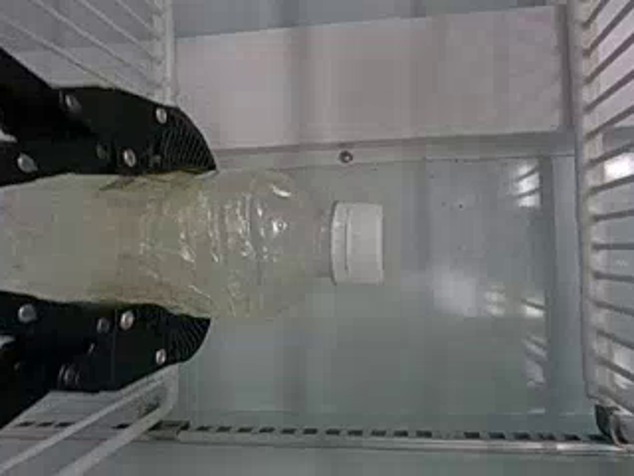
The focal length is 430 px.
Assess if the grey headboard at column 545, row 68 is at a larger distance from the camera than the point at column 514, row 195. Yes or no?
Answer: I don't see any grey headboard in this image.
Find a bottle and give the pixel.
Answer: column 252, row 244
